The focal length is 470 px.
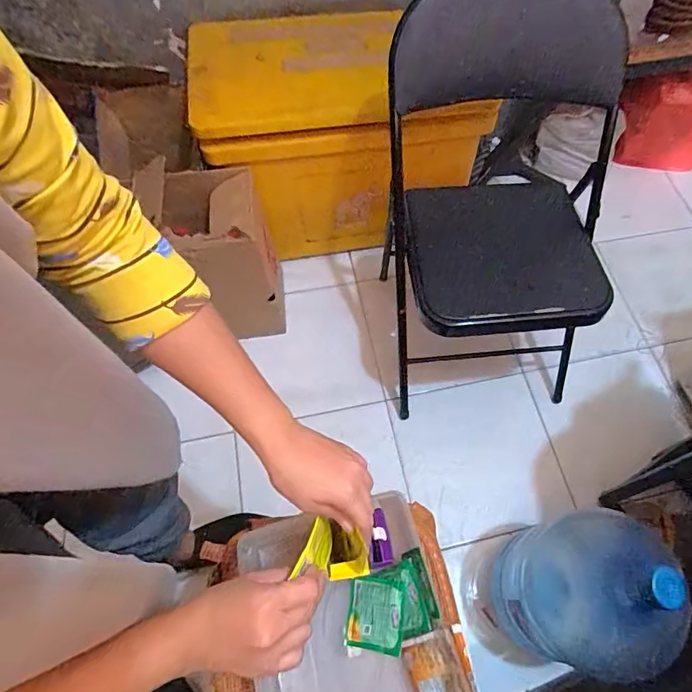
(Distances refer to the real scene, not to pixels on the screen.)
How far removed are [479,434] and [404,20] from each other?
0.929 meters

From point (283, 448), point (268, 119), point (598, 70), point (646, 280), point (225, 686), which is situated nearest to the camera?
point (283, 448)

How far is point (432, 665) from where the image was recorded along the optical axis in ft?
1.526

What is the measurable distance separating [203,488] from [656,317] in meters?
1.348

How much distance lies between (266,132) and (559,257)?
2.299 ft

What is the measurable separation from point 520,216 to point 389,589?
0.843 meters

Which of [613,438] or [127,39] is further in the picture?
[127,39]

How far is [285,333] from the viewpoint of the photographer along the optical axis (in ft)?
4.497

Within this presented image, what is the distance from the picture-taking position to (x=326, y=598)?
0.542m

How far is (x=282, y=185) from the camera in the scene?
1.216 metres

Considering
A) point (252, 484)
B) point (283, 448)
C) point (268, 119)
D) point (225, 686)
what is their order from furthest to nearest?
point (252, 484), point (268, 119), point (225, 686), point (283, 448)

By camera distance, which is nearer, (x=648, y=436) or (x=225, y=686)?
(x=225, y=686)

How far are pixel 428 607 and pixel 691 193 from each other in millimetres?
1680

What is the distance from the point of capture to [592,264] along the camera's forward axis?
0.930m

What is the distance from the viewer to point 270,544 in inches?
21.93

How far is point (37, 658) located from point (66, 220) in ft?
0.871

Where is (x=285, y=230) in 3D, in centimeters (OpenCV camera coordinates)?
(-15.8, -31.7, 135.3)

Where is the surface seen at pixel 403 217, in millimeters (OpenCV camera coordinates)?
(137, -286, 1055)

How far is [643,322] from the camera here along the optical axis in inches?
50.76

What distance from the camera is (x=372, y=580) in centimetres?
52.4

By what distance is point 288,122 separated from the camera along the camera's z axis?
1074mm

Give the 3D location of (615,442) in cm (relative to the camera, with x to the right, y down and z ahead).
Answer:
(72.3, 25.9, 115.5)
